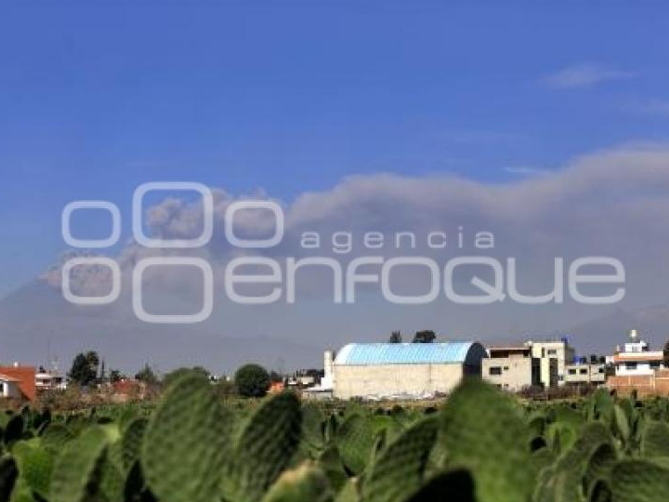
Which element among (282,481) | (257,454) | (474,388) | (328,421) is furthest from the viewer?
(328,421)

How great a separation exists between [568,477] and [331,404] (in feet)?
90.0

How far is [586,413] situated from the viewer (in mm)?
6841

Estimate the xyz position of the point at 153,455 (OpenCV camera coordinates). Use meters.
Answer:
(-0.36, 0.41, 2.07)

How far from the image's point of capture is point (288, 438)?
207 centimetres

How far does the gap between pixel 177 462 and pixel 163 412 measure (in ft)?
0.36

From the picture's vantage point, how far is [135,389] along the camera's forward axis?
52560mm

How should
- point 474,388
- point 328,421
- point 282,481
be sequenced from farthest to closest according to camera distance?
point 328,421 > point 474,388 > point 282,481

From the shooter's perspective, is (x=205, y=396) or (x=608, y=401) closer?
(x=205, y=396)

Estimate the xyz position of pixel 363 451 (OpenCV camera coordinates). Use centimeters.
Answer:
(11, 77, 400)

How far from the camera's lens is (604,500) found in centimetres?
221

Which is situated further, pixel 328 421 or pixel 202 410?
pixel 328 421

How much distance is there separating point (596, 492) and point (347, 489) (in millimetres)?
559

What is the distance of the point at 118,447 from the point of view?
2.85 meters

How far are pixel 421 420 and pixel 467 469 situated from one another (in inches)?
17.3

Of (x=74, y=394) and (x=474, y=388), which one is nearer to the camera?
(x=474, y=388)

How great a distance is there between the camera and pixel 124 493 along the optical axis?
2.42m

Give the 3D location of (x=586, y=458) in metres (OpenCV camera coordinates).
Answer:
(0.61, 0.50, 2.51)

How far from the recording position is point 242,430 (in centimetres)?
203

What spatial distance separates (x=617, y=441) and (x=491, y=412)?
3.03 meters

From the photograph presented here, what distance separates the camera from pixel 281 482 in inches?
56.2

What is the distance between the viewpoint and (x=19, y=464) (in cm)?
294

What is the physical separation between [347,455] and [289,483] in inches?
103
